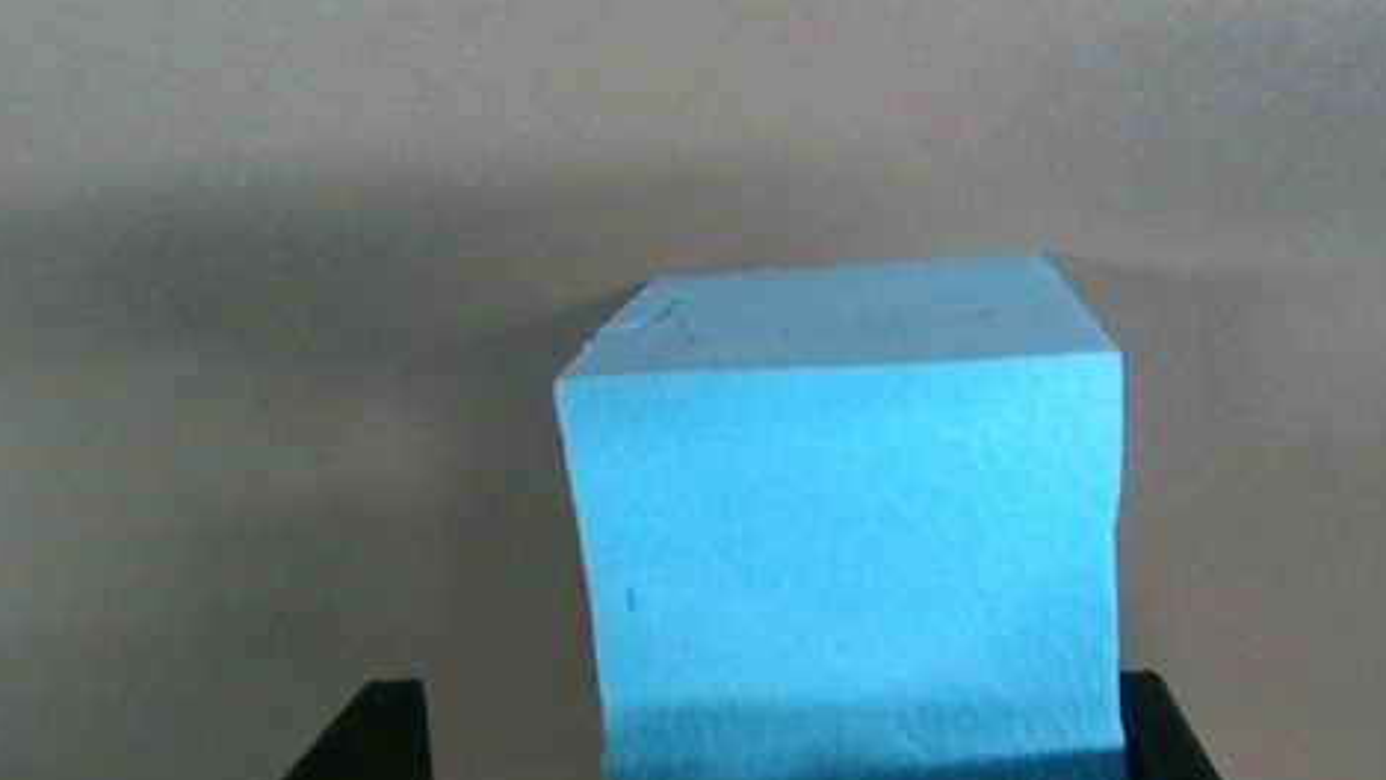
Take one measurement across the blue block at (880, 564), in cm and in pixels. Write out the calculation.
True size ≈ 5.5 cm
Opposite edges: (586, 575), (1112, 557)
Size in pixels = √((1112 − 586)² + (575 − 557)²) = 526 px
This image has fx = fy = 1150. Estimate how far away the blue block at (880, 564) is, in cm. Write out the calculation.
Distance = focal length × true size ÷ size in pixels = 1150 × 5.5 ÷ 526 = 12.0 cm
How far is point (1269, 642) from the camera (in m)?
0.177
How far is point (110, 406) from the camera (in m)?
0.172
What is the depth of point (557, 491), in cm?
17.3
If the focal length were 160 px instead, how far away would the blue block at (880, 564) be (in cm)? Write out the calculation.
Distance = focal length × true size ÷ size in pixels = 160 × 5.5 ÷ 526 = 1.7 cm
